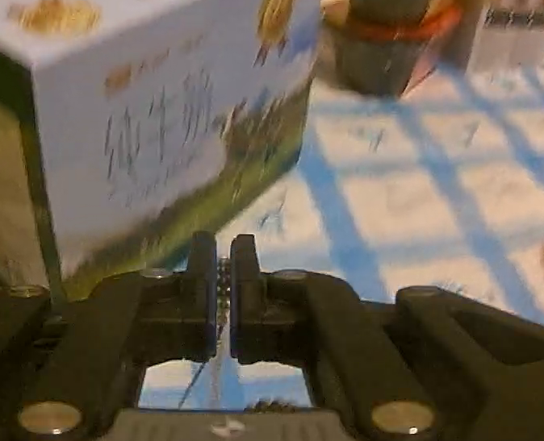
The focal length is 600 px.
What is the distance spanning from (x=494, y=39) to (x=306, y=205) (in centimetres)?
38.9

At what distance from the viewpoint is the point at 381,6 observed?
1.957 ft

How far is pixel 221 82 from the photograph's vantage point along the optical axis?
0.368 meters

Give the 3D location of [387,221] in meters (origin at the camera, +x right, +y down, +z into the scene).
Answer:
(0.095, 0.002, 0.491)

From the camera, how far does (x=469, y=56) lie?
2.334ft

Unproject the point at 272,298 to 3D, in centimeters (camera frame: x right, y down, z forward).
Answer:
(0.0, 1.4, 10.8)

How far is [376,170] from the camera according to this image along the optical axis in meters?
0.543

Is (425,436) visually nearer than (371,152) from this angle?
Yes

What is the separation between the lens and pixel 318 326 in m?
0.089

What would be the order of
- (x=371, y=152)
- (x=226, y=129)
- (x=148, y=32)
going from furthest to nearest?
(x=371, y=152) → (x=226, y=129) → (x=148, y=32)

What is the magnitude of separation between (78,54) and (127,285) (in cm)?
18.8

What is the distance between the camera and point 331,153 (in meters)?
0.556

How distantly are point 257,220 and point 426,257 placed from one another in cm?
13.6

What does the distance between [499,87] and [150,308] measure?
69.3 cm

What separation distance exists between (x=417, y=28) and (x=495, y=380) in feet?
1.978

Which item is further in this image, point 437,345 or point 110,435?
point 437,345

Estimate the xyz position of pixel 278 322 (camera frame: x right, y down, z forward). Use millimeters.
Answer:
(1, 17, 101)

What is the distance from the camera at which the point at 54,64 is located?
245mm

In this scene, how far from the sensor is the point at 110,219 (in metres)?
0.333

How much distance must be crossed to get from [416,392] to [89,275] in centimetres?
29.5

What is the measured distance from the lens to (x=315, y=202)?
499 millimetres

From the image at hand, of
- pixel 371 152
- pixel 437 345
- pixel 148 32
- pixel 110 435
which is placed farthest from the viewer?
pixel 371 152

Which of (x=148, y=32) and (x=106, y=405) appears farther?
(x=148, y=32)
